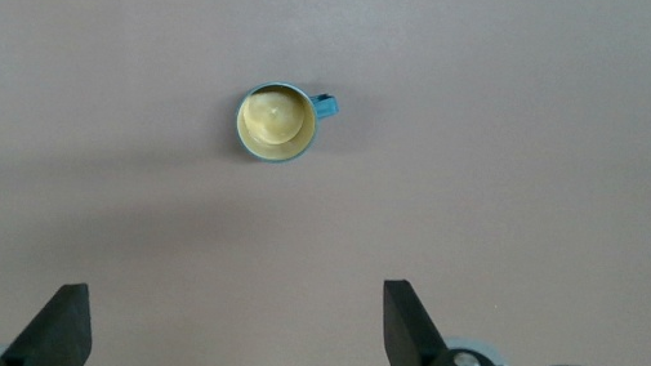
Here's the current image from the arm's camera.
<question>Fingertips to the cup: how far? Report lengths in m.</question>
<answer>0.435 meters</answer>
